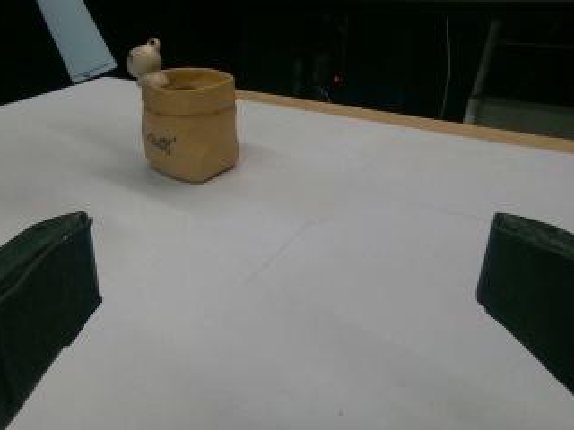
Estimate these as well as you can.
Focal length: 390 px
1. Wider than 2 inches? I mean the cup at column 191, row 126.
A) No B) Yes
B
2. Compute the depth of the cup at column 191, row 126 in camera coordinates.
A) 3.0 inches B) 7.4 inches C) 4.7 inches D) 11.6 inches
D
